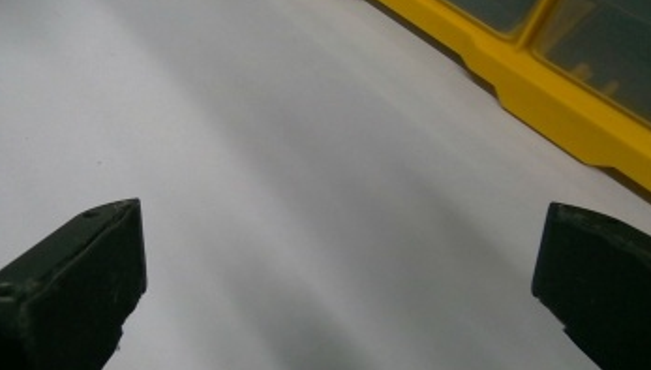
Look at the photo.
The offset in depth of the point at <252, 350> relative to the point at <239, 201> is -3.0 cm.
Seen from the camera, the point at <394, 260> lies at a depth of 17.2 cm.
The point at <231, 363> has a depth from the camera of 14.7 cm.
